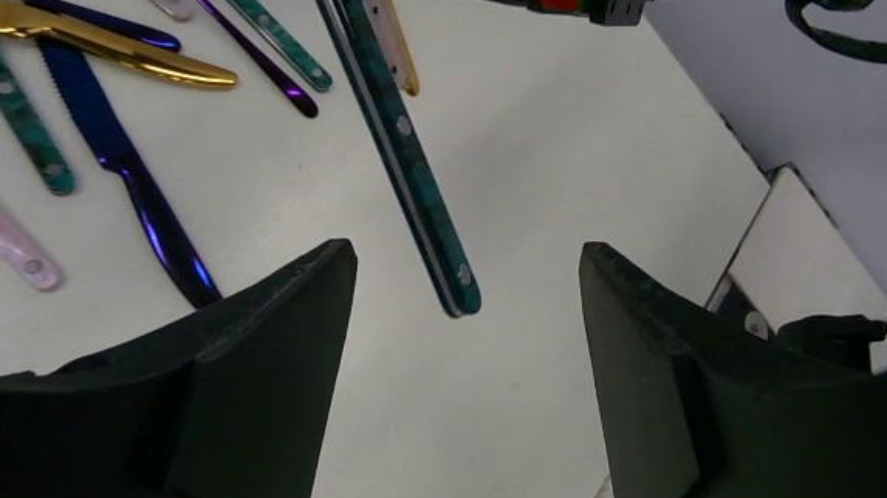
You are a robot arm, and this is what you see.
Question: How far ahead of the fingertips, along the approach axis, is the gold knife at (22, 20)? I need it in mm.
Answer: 170

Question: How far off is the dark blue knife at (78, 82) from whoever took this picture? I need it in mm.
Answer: 309

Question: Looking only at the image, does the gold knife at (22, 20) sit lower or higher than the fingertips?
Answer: higher

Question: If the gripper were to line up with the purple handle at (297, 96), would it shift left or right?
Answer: left

